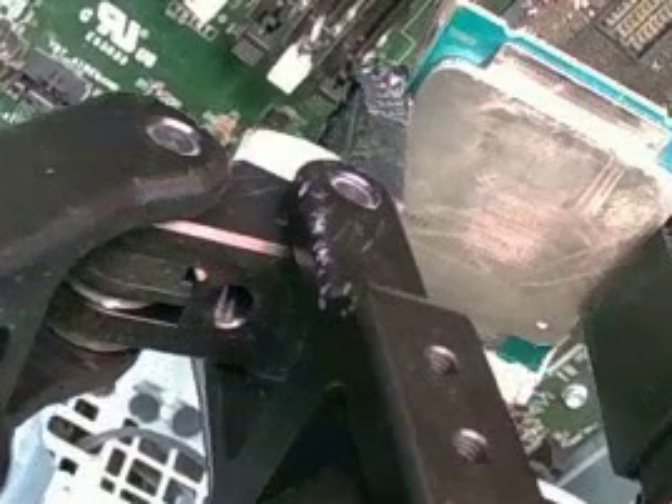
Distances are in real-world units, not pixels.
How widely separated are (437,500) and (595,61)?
18.4cm

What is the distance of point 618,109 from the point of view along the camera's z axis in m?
0.138

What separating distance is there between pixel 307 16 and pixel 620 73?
3.00 inches

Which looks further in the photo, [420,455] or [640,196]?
[640,196]

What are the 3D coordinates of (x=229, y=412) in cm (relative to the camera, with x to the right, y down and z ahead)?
(-1.1, 1.7, 10.9)

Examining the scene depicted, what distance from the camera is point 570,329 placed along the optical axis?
156 mm

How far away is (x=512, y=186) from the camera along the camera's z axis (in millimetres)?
141

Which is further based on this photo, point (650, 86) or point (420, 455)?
point (650, 86)

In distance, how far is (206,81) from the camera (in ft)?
0.834

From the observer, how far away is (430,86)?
137 millimetres

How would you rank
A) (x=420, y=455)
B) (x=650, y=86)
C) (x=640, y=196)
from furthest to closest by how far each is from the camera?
1. (x=650, y=86)
2. (x=640, y=196)
3. (x=420, y=455)

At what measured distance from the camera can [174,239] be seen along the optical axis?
0.106 metres

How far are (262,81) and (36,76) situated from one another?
0.057 m

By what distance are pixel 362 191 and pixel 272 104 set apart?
0.146 metres

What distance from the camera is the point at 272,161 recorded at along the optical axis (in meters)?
0.124

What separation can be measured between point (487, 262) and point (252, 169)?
44 mm

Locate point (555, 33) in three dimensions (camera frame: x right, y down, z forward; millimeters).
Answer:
(52, -52, 232)

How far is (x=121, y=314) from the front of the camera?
0.339ft

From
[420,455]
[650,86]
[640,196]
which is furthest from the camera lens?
[650,86]

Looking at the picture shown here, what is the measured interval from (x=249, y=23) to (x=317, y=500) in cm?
17.2

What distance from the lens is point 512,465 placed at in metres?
0.078

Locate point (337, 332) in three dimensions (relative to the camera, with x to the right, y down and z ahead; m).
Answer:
(0.000, 0.007, 0.092)
